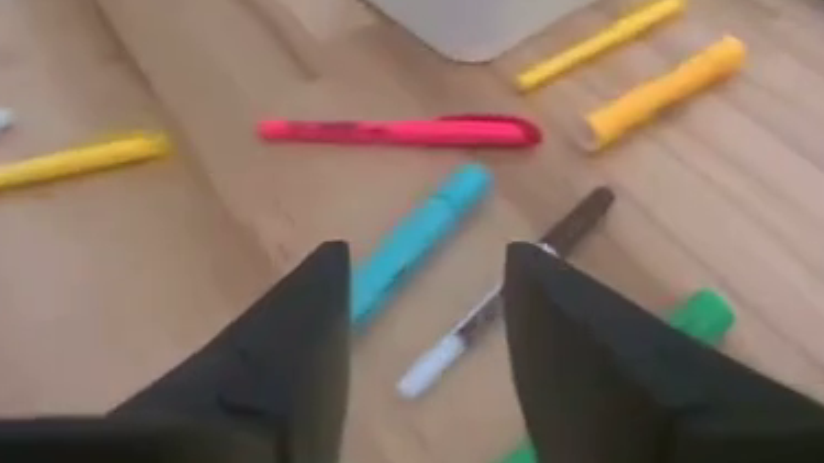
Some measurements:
For the TCP to aim directly at the green marker near (x=702, y=314), the required in-plane correction is 11.8 centimeters to the right and 9.9 centimeters down.
